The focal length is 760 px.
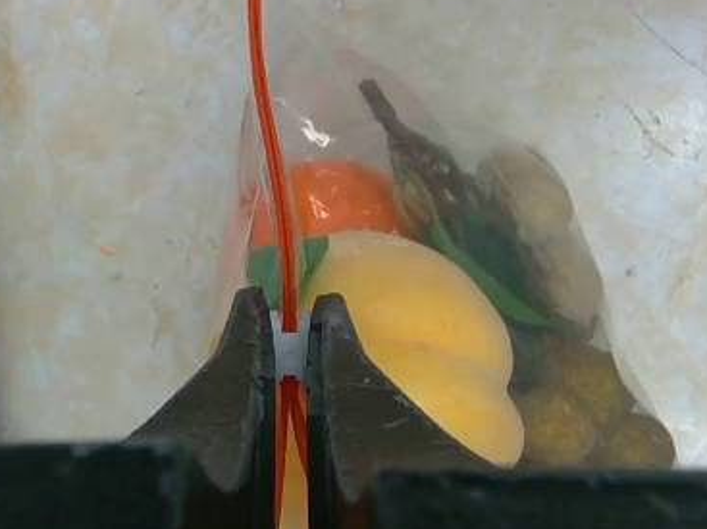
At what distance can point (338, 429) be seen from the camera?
0.276 ft

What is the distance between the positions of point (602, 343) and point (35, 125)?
1.087 feet

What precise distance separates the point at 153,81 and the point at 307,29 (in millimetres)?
93

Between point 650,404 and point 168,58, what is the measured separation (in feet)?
1.004

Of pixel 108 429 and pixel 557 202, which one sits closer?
pixel 557 202

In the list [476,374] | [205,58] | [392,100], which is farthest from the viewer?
[205,58]

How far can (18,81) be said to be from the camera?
43.2 cm

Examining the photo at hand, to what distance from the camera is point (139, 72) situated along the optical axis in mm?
419

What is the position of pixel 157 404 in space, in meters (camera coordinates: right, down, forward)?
(-0.105, 0.075, 0.400)

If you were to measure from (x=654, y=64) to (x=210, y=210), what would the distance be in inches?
9.27

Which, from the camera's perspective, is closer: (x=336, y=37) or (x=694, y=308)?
(x=694, y=308)

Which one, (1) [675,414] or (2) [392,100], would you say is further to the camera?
(2) [392,100]

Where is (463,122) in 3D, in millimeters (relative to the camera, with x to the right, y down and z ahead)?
(55, -73, 383)

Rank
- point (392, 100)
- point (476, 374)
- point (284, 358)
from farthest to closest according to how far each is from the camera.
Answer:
point (392, 100), point (476, 374), point (284, 358)

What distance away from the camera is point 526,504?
34 mm

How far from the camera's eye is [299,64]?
0.399m

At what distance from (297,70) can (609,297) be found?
195 mm

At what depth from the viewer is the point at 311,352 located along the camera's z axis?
0.113m

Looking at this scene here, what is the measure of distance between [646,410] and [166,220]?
257mm

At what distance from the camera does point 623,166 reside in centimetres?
36.8

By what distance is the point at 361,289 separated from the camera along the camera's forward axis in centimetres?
17.1

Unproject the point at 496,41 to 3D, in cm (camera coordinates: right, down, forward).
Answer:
(7.2, -11.4, 38.4)

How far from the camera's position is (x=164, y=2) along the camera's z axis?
419mm
